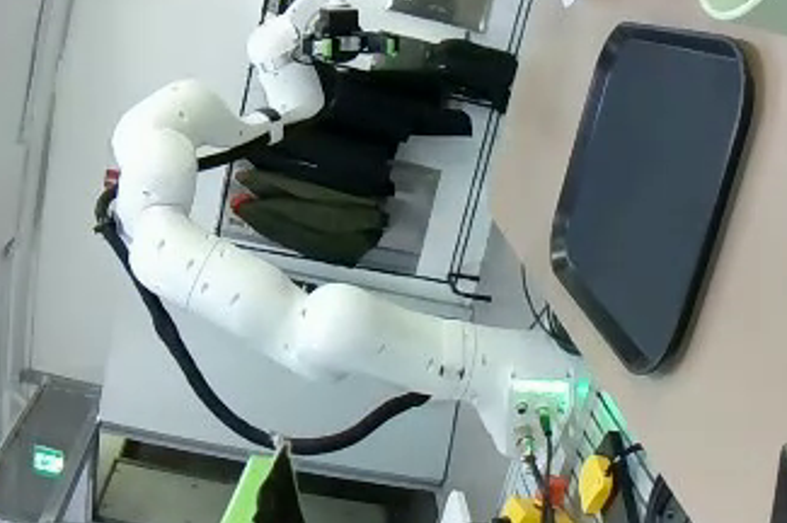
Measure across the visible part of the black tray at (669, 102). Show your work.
Physical span ≈ 26.5 cm
Edge pixels: (606, 339), (689, 33)
Span in the image = √((689 − 606)² + (339 − 33)²) = 317 px
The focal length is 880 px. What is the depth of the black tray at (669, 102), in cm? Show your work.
Distance from the camera = focal length × physical span ÷ span in the image = 880 × 26.5 ÷ 317 = 73.6 cm
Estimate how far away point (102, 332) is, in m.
4.531
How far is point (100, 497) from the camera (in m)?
4.612
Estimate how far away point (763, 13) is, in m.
0.291
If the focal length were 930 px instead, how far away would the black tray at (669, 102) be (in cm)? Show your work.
Distance from the camera = focal length × physical span ÷ span in the image = 930 × 26.5 ÷ 317 = 77.7 cm
